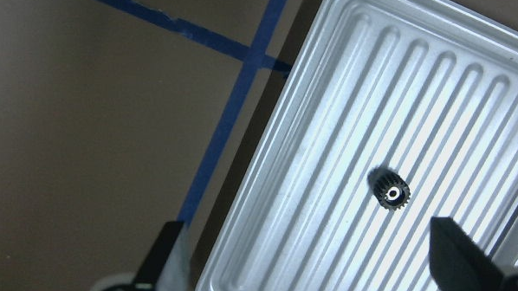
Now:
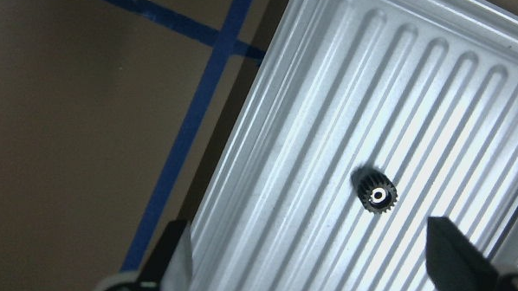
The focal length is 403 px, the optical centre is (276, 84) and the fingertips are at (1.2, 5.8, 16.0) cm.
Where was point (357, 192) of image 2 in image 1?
[373, 191]
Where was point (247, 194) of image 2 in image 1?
[273, 193]
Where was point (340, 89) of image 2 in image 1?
[358, 98]
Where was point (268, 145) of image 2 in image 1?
[293, 149]
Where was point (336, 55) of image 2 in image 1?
[355, 68]
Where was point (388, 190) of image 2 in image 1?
[402, 188]
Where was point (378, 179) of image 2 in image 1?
[392, 179]
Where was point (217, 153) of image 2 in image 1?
[248, 156]
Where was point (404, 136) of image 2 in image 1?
[416, 139]
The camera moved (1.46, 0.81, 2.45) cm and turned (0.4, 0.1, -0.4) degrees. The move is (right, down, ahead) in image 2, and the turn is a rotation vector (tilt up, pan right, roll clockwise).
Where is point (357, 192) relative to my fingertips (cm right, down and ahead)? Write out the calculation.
In image 1: (373, 191)
Lens distortion: small
With the camera's turn undone = (373, 191) rotated by (-0.4, -0.1, 0.4) degrees = (372, 195)
Shift in x = 372 - 357 = 15 px
Pixels from centre = 372 - 276 = 96 px
Depth = (focal length * move right - pixels from centre * move ahead) / shift = (403 * 1.46 - 96 * 2.45) / 15 = (588.38 - 235.2) / 15 = 353.18 / 15 = 23.5 cm
Right of the camera = (x - centre x) * depth / focal length = (357 - 276) * 23.5 / 403 = 4.7 cm
Down from the camera = (y - centre y) * depth / focal length = (192 - 84) * 23.5 / 403 = 6.3 cm
Offset = (right, down, depth) - fingertips = (4.7, 6.3, 23.5) - (1.2, 5.8, 16.0) = (3.5, 0.5, 7.5) cm
Would the fingertips close on that exact spot? no
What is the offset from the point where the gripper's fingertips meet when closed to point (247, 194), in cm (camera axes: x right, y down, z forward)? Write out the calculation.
In image 1: (273, 193)
Lens distortion: small
With the camera's turn undone = (273, 193) rotated by (-0.4, -0.1, 0.4) degrees = (272, 196)
Shift in x = 272 - 247 = 25 px
Pixels from centre = 272 - 276 = -4 px
Depth = (focal length * move right - pixels from centre * move ahead) / shift = (403 * 1.46 - (-4) * 2.45) / 25 = (588.38 - (-9.8)) / 25 = 598.18 / 25 = 23.9 cm
Right of the camera = (x - centre x) * depth / focal length = (247 - 276) * 23.9 / 403 = -1.7 cm
Down from the camera = (y - centre y) * depth / focal length = (194 - 84) * 23.9 / 403 = 6.5 cm
Offset = (right, down, depth) - fingertips = (-1.7, 6.5, 23.9) - (1.2, 5.8, 16.0) = (-2.9, 0.7, 7.9) cm
Would the fingertips close on that exact spot? no
